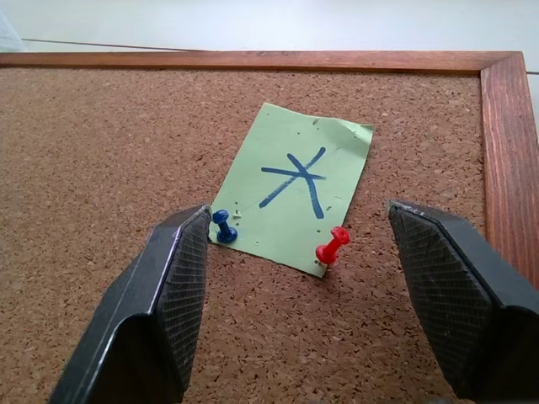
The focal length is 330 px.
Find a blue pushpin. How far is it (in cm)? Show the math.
Pixel: (223, 227)
Endpoints: (216, 211), (230, 242)
Span in the image = √((230 − 216)² + (242 − 211)²) = 34 px
Physical span ≈ 1.3 cm
Depth = focal length × physical span ÷ span in the image = 330 × 1.3 ÷ 34 = 12.6 cm
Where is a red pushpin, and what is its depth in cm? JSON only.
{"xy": [330, 247], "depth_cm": 10.4}
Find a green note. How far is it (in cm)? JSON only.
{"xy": [297, 187], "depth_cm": 13.3}
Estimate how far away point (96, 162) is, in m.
0.168
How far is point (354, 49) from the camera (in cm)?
18.8
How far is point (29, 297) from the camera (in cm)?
12.4
